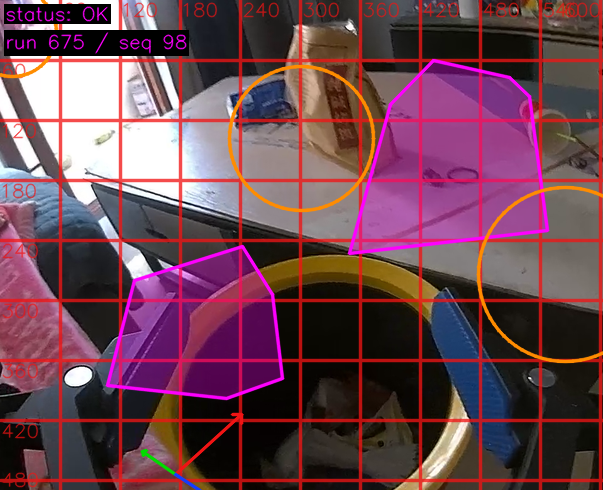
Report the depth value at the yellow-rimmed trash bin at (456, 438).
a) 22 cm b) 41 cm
a
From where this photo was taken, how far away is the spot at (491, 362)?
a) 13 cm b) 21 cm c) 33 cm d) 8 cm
d
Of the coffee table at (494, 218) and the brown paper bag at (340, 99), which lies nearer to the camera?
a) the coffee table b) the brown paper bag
a
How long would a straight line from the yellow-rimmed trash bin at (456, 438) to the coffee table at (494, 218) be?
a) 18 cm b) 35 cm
b
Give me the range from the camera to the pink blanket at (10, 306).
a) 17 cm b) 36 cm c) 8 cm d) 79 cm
b
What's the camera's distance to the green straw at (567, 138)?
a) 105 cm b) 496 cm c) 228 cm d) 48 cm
d
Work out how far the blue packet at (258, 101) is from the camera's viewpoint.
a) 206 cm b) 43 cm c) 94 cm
c
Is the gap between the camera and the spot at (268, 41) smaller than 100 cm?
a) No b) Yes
a
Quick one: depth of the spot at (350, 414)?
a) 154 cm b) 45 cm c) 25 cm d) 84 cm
b
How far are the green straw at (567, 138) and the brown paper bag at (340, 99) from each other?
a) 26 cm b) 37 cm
b
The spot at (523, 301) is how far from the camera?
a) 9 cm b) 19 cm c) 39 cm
c
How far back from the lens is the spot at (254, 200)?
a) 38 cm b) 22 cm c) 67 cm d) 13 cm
c
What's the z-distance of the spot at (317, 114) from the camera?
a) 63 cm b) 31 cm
a
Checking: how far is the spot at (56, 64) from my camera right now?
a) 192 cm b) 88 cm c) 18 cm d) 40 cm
a
